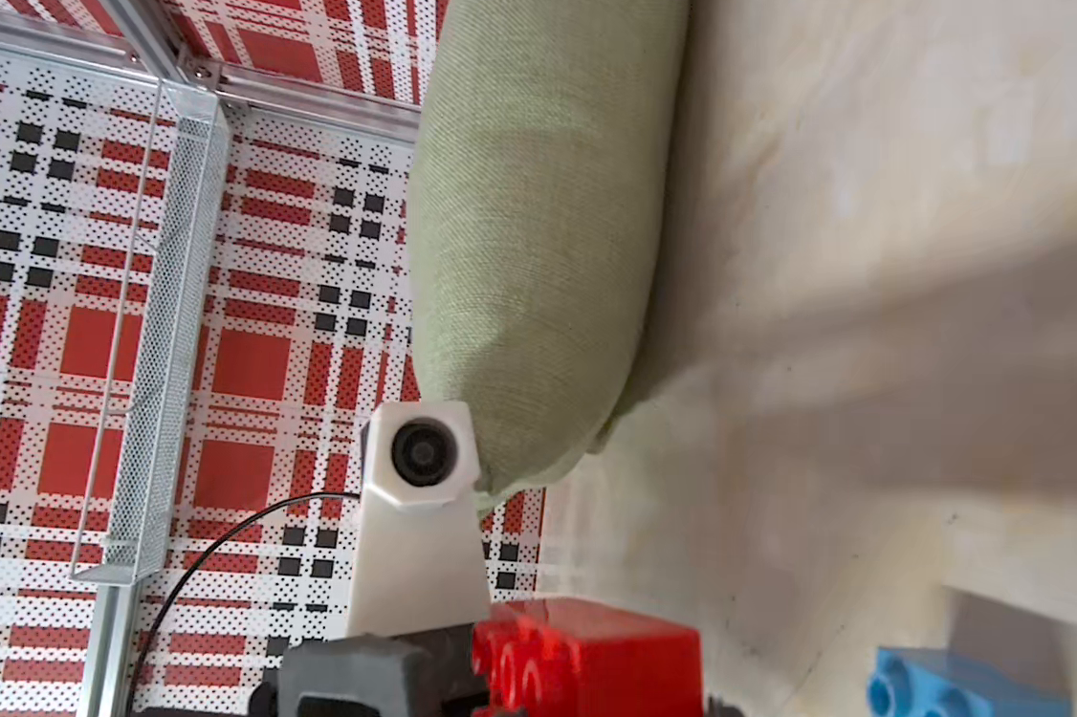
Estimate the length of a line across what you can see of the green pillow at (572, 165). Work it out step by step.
Real size ≈ 13.0 cm
Opposite edges: (417, 146), (664, 177)
Size in pixels = √((664 - 417)² + (177 - 146)²) = 249 px
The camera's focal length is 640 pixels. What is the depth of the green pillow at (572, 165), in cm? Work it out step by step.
Depth = focal length · real size / size in pixels = 640 · 13.0 / 249 = 33.4 cm
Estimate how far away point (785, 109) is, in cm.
26.7
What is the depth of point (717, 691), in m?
0.264
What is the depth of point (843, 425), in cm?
20.3
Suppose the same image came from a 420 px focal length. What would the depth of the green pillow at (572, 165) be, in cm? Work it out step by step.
Depth = focal length · real size / size in pixels = 420 · 13.0 / 249 = 21.9 cm
